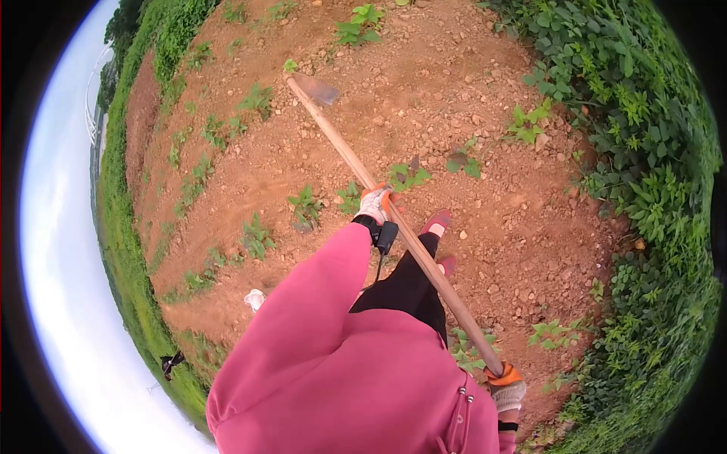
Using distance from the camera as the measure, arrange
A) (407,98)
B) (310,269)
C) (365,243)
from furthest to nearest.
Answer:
(407,98), (365,243), (310,269)

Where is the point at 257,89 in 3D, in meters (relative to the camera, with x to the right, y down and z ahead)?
(-0.714, -0.819, 1.096)

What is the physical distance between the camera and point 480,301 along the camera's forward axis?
1.019 m

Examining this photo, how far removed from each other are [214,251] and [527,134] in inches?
82.52

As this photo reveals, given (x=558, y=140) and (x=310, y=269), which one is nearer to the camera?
(x=310, y=269)

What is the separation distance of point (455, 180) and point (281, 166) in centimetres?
103.6

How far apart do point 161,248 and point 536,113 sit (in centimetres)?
388.4

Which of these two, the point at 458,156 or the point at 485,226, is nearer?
the point at 458,156

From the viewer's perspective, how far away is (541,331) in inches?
32.84

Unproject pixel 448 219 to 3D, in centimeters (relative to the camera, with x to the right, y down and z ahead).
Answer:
(34.3, -2.5, 105.4)

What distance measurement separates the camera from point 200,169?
133.5 cm

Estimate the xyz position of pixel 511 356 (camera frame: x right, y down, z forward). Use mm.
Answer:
(851, 825, 1101)

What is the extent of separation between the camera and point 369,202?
1.699 feet

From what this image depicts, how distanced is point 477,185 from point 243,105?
4.641 ft

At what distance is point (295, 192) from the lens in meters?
1.272

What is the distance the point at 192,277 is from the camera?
160.2 centimetres

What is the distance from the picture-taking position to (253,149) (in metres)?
1.310

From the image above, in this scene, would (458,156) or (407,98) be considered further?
(407,98)

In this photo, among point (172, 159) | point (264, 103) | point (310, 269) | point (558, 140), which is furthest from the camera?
point (172, 159)

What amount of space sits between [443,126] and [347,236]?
2.404 ft

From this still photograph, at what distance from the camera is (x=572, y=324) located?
741 mm

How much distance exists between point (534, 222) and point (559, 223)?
146mm

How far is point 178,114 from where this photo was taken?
1.762 meters
